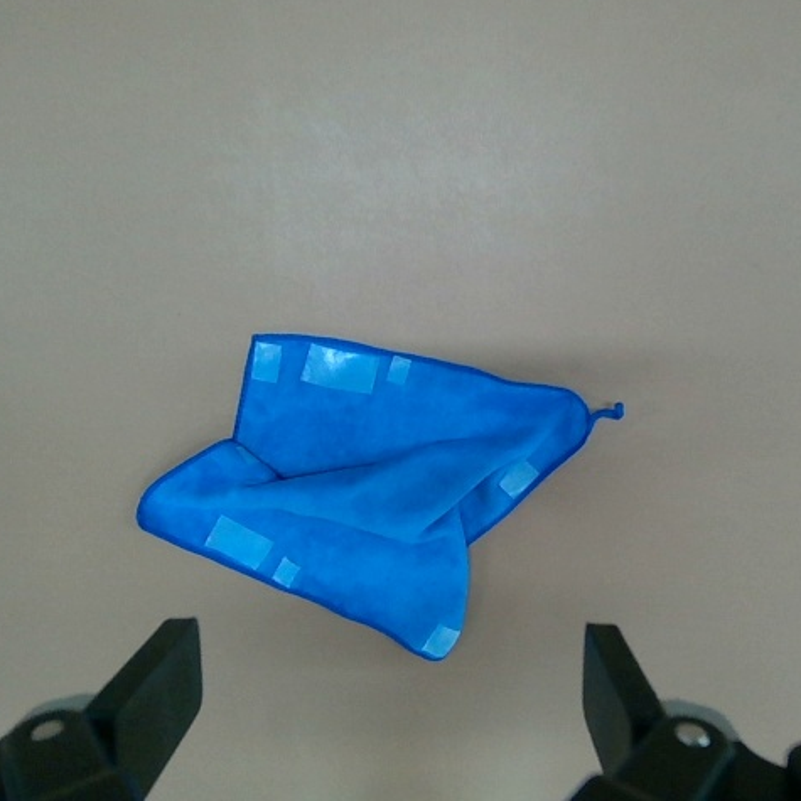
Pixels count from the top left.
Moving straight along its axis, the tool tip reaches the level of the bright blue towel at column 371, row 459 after 361 millimetres.
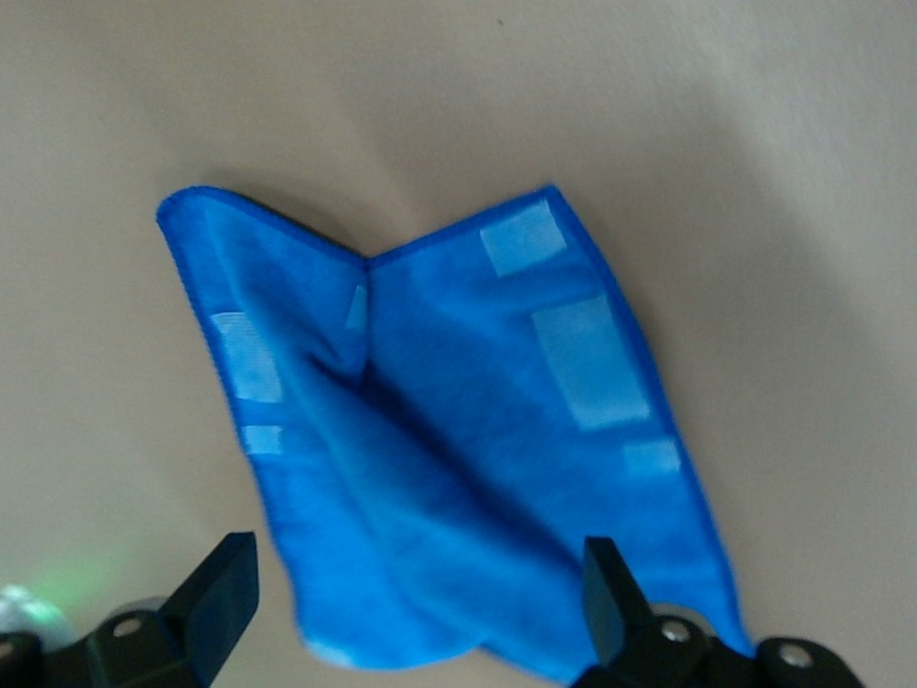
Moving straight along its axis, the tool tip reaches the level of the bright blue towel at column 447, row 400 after 90 millimetres.
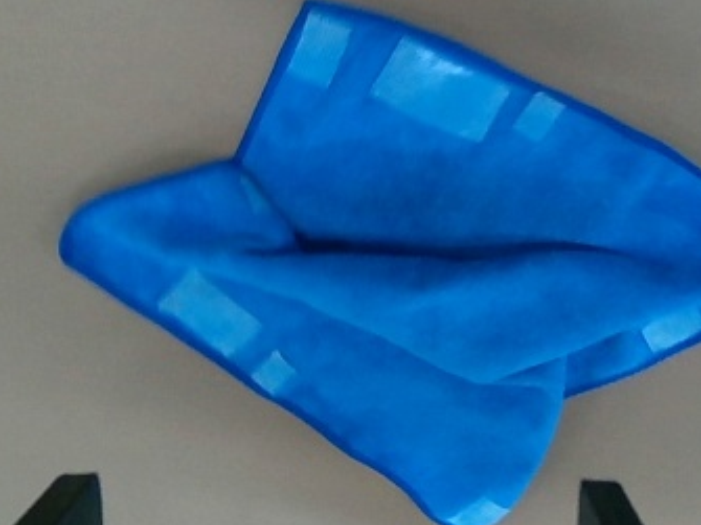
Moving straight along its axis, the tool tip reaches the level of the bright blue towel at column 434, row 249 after 236 millimetres.
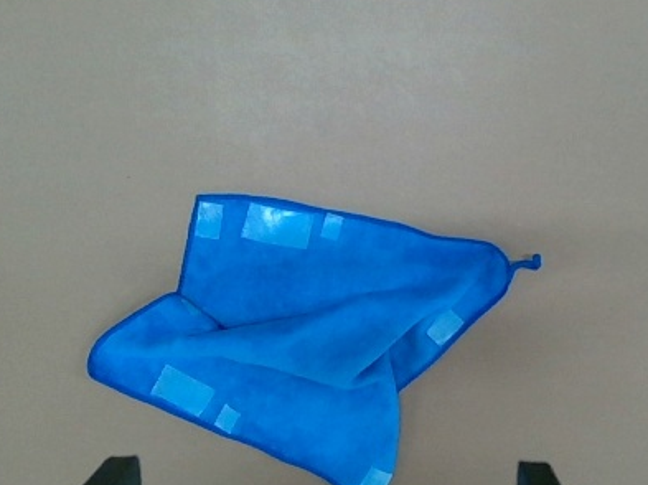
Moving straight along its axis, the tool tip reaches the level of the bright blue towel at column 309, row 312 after 385 millimetres.
